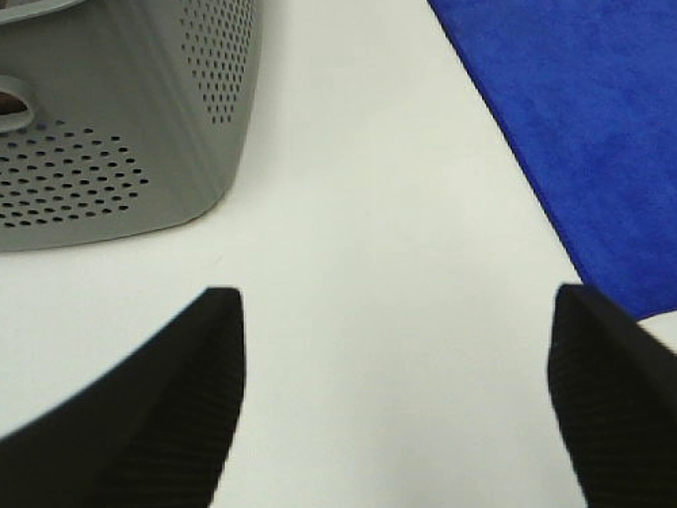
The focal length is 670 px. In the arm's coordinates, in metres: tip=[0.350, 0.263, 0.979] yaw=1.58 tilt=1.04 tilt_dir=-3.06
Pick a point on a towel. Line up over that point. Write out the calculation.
Towel: pixel (630, 65)
Spot straight below the gripper: below the picture
Gap right in the picture ≈ 0.156 m
Gap up in the picture ≈ 0.324 m
Picture right, in the arm's axes = (cos(yaw), sin(yaw)) = (cos(1.58), sin(1.58)) = (-0.009, 1.000)
Picture up, in the arm's axes = (-sin(yaw), cos(yaw)) = (-1.000, -0.009)
Move = gap right × picture right + gap up × picture up = 0.156 × (-0.009, 1.000) + 0.324 × (-1.000, -0.009) = (-0.325, 0.153) m
Goal = tip + move = (0.350, 0.263) + (-0.325, 0.153) = (0.025, 0.416) m
Length of the move = √((-0.325)² + 0.153²) = 0.359 m
Already lined up (within 0.02 m)? 0.359 ≥ 0.02, so no
